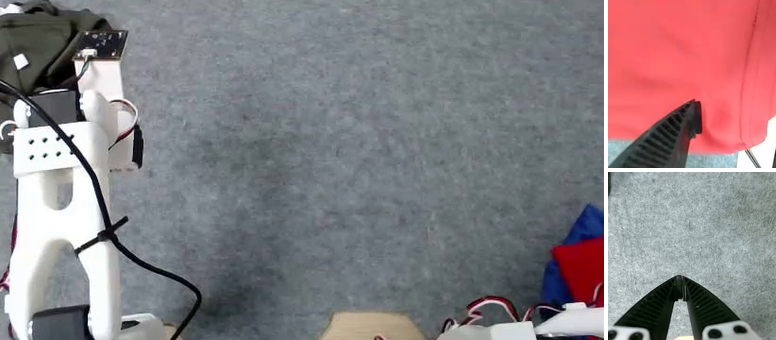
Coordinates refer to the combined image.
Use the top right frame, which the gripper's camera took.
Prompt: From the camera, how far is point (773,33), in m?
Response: 0.204 m

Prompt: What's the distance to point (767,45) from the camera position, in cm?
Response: 20.7 cm

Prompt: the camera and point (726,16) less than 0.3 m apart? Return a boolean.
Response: true

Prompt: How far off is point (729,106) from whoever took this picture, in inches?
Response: 8.5 in

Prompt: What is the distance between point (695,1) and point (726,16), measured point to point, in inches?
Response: 1.1 in

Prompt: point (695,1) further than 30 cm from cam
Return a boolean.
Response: false

